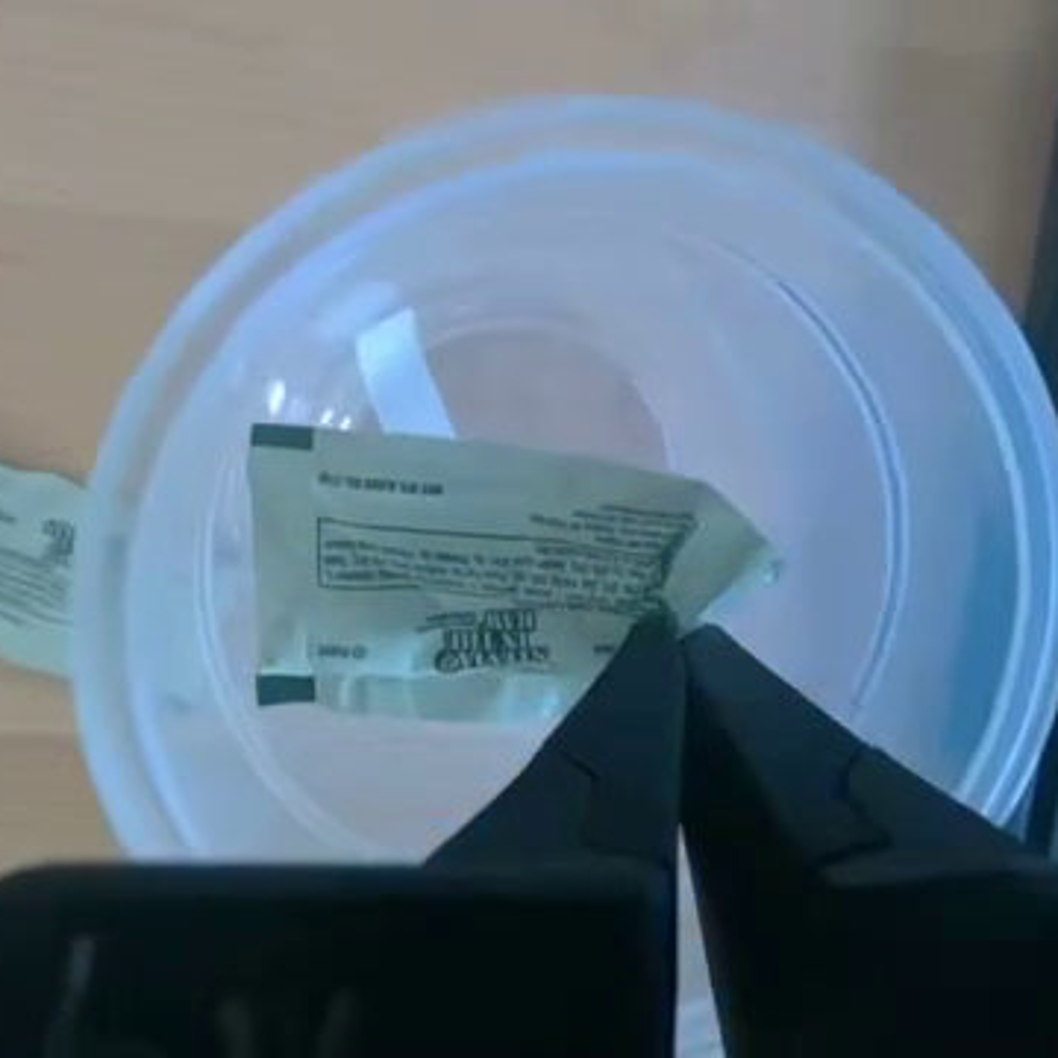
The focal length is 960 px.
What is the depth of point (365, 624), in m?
0.104
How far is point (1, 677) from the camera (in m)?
0.173
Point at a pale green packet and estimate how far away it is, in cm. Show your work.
Position in the image: (465, 574)
Edge pixels: (252, 562), (712, 603)
Size in the image = √((712 - 252)² + (603 - 562)²) = 462 px
True size ≈ 5.0 cm
Distance = focal length · true size / size in the image = 960 · 5.0 / 462 = 10.4 cm
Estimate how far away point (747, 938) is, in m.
0.073
